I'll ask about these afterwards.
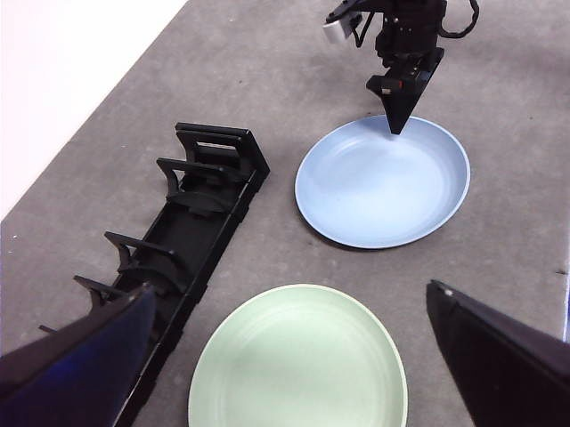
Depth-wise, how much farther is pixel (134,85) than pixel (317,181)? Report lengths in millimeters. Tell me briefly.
by 271 millimeters

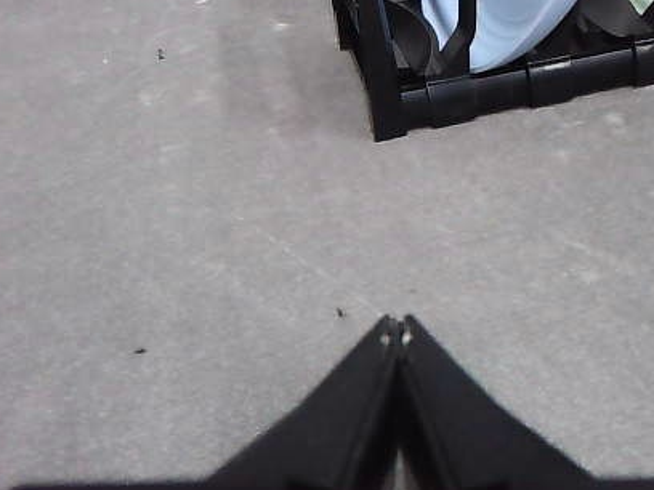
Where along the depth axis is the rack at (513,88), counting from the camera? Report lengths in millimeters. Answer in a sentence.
It's roughly 351 millimeters from the lens.

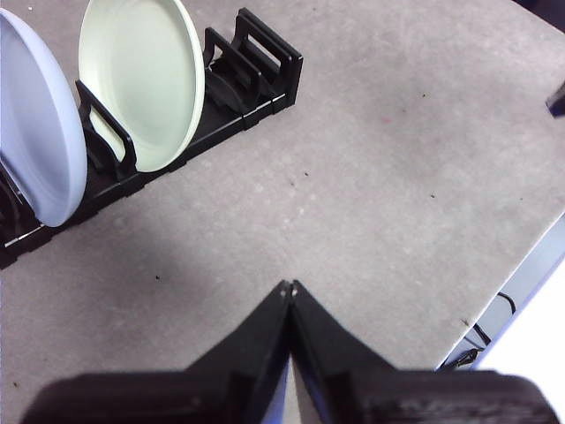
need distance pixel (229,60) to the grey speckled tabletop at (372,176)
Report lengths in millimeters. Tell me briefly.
About 254 millimeters.

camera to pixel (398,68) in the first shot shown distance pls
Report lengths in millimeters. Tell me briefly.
440 millimeters, roughly.

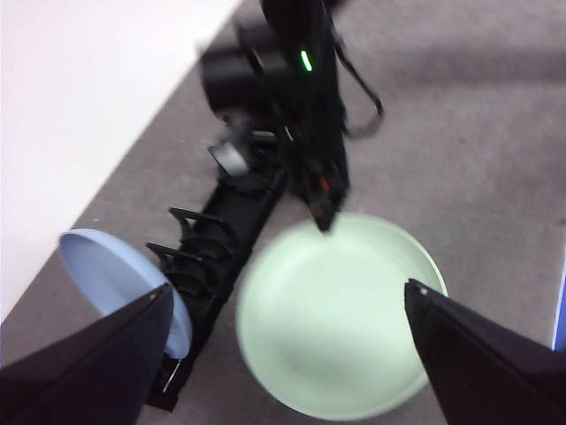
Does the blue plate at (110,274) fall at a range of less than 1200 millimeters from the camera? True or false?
True.

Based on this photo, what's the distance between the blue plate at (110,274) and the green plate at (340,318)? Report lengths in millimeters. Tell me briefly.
Just about 300 millimeters.

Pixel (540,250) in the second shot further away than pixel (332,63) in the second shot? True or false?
False.

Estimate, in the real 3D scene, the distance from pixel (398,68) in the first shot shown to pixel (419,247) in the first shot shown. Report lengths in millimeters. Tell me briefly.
Just about 195 millimeters.

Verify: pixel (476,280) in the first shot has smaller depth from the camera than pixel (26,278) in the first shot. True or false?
True.

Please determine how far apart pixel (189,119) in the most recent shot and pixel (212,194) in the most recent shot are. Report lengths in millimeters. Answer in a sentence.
The distance is about 261 millimeters.

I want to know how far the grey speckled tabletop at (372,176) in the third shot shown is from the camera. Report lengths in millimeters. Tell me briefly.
Maybe 516 millimeters.

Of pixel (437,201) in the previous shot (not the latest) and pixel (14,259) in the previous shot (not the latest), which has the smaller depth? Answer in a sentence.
Pixel (14,259) in the previous shot (not the latest) is closer to the camera.

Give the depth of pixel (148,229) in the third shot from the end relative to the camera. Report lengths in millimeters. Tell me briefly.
324 millimeters.

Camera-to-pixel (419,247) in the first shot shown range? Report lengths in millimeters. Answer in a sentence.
It's roughly 432 millimeters from the lens.

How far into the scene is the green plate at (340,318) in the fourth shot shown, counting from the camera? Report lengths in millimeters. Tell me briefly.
Approximately 393 millimeters.

